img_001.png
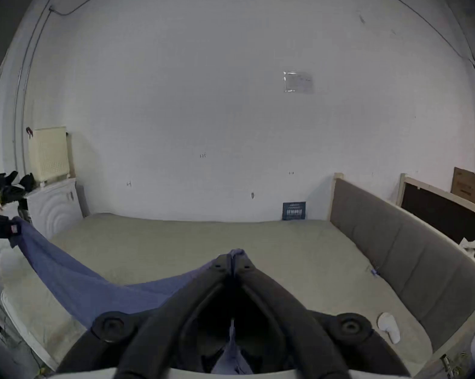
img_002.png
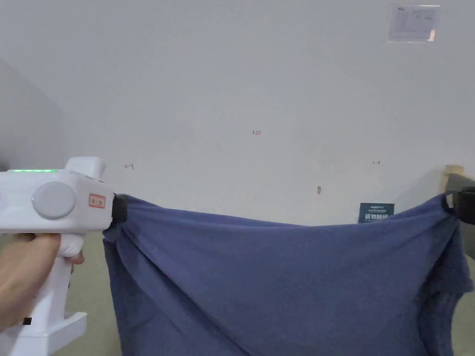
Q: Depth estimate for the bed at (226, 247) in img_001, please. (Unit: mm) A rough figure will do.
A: around 897 mm
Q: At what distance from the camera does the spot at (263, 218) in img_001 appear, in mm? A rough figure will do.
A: around 1231 mm
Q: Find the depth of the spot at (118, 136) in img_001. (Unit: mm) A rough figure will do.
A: around 1094 mm
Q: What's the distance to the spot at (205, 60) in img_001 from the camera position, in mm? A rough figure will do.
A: around 937 mm
